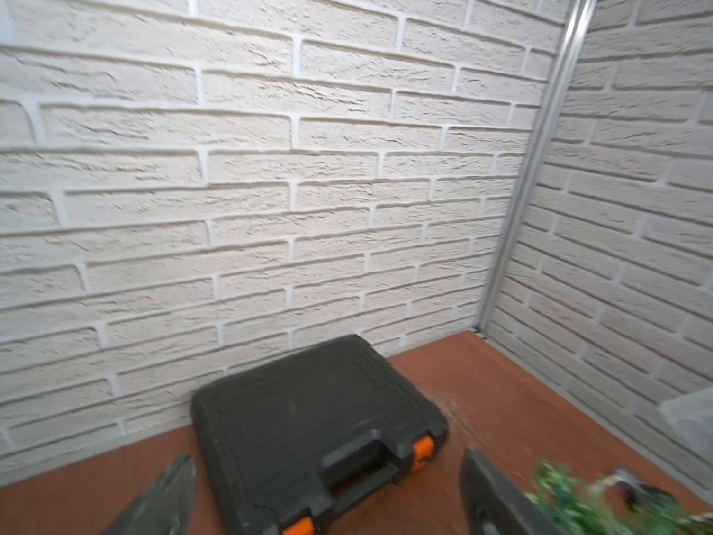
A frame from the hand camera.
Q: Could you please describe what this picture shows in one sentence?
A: A black carrying case with orange latches lies on a reddish-brown surface in front of white brick-patterned walls, with some blurry green and other items at the lower right.
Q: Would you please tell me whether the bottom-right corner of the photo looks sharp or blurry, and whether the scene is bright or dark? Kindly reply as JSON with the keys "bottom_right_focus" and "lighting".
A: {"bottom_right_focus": "blurry", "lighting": "bright"}
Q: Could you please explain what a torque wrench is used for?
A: A torque wrench is used to tighten bolts or nuts to a specific torque.
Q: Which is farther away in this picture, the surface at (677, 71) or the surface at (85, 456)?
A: The surface at (677, 71).
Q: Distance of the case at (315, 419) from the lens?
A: 19.9 inches.
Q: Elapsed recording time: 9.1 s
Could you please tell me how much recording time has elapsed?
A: 9.1 s
